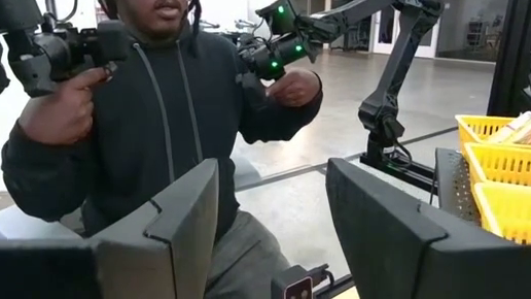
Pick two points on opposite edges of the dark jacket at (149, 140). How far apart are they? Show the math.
True size ≈ 55.1 cm
Opposite edges: (85, 224), (227, 40)
Size in the image = √((227 - 85)² + (224 - 40)²) = 232 px
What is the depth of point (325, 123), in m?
3.656
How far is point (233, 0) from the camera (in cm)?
500.7
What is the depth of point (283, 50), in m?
0.590
